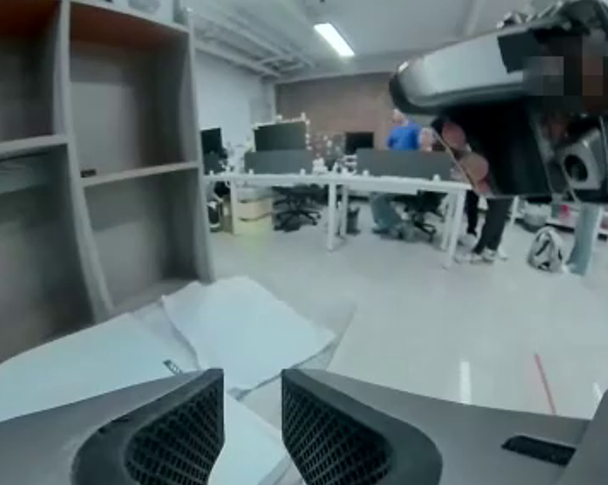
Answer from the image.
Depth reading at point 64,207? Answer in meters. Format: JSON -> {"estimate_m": 0.30}
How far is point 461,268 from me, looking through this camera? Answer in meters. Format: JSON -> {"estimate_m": 2.35}
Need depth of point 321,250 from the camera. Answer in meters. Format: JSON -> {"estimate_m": 2.74}
